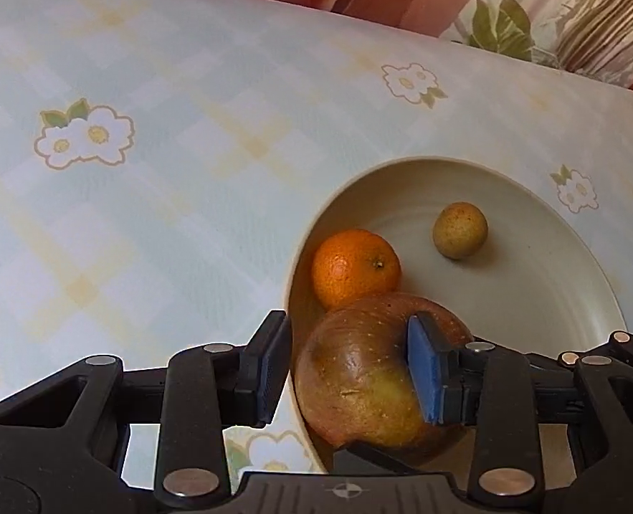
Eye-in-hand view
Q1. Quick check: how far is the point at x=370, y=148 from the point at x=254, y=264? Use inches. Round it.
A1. Around 4 inches.

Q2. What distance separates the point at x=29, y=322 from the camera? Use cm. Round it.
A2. I'd say 18 centimetres.

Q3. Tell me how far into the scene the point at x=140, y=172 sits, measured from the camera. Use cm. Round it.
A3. It's 22 centimetres away.

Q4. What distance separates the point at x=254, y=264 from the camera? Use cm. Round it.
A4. Roughly 23 centimetres.

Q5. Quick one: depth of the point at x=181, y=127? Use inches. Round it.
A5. The point at x=181, y=127 sits about 10 inches away.

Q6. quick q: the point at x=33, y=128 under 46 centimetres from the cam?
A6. Yes.

